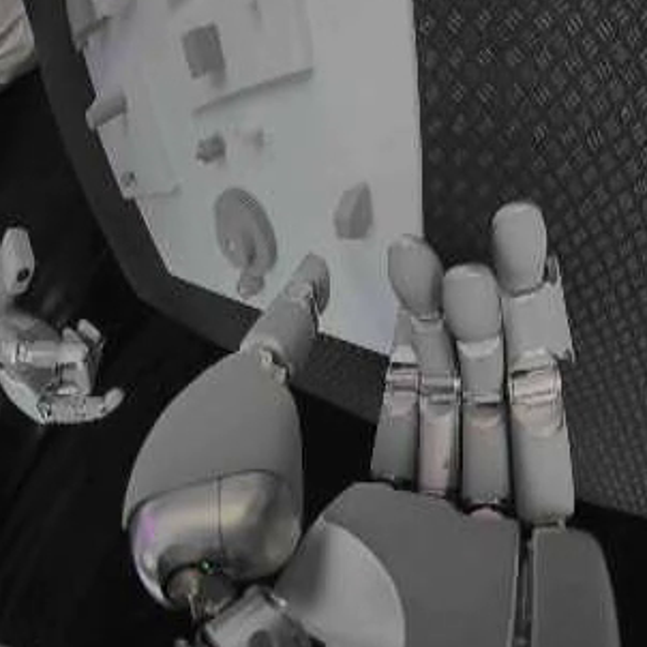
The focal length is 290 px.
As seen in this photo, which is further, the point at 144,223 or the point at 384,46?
the point at 144,223

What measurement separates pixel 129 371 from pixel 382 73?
1.350m

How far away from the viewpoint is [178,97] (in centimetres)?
18.3

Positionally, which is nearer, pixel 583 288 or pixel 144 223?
pixel 583 288

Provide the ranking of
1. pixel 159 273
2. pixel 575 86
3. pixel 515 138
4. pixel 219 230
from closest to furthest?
1. pixel 575 86
2. pixel 515 138
3. pixel 219 230
4. pixel 159 273

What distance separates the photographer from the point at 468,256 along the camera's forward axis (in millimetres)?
144

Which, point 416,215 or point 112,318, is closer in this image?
point 416,215

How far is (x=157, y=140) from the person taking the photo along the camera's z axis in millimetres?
222

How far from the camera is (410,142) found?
0.123m

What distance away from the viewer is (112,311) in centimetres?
115.1

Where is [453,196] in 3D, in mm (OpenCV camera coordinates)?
(63, -51, 130)

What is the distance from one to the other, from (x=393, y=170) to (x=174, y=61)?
0.565 ft

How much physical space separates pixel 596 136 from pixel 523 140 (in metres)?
0.032

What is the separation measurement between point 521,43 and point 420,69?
0.144ft

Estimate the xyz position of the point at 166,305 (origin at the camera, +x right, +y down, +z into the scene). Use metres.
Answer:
(-0.327, -0.029, 0.563)

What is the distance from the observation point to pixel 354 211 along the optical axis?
0.449 feet

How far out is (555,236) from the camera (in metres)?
0.106

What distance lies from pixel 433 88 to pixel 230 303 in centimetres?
30.3

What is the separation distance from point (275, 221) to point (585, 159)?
18.9 centimetres

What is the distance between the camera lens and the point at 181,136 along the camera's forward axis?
210mm

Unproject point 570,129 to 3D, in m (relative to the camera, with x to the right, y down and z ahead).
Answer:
(0.096, -0.063, 0.079)

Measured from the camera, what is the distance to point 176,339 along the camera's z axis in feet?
3.804

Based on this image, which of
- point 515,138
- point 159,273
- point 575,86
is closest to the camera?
point 575,86
